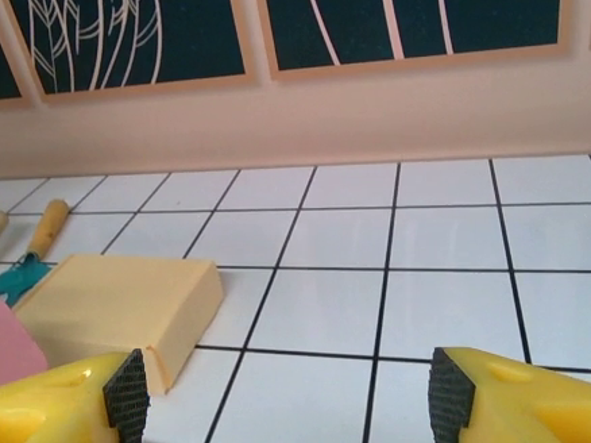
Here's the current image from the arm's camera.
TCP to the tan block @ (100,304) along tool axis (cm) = 26.3
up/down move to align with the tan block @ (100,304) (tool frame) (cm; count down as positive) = 20.1
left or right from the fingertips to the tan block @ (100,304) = left
